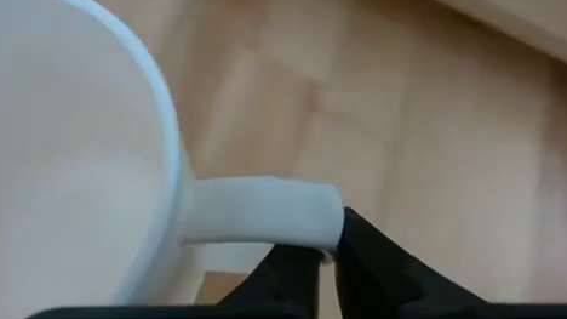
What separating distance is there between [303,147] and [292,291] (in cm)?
13.0

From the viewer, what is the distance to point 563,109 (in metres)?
0.242

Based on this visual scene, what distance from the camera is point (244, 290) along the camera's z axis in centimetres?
6.3

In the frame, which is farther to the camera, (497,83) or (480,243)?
(497,83)

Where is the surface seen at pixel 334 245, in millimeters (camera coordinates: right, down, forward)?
(12, 19, 89)

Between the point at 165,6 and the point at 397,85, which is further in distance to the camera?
the point at 397,85

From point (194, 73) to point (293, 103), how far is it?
0.163 feet

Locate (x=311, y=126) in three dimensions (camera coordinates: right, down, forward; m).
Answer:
(0.014, -0.016, 0.194)

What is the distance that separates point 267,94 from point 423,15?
11.3 cm

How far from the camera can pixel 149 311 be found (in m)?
0.036

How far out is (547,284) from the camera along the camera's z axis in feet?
0.675

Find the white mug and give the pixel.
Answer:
(29, 155)

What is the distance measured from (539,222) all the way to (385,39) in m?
0.133

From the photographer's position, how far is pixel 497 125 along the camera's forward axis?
8.82 inches

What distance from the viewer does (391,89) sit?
8.35 inches

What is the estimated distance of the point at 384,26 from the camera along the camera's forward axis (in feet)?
0.728

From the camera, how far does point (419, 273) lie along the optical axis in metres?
0.068

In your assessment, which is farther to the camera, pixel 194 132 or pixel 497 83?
pixel 497 83
